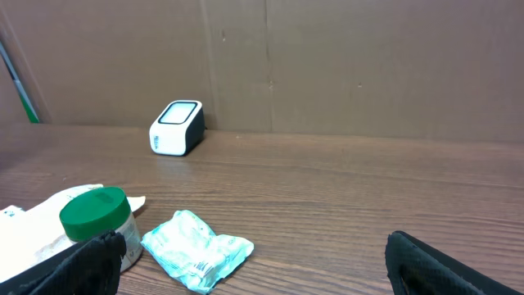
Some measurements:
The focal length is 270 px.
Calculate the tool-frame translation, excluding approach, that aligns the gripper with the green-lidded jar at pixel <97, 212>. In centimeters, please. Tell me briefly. Move 17.3 centimetres to the left and 10.9 centimetres down.
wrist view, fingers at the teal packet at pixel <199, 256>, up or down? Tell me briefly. Nudge it down.
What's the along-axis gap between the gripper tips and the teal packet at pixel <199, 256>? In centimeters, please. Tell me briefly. 14.4 centimetres ahead.
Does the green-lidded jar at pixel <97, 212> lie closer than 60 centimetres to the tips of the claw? Yep
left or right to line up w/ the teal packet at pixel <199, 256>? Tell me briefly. Left, judging by the image.
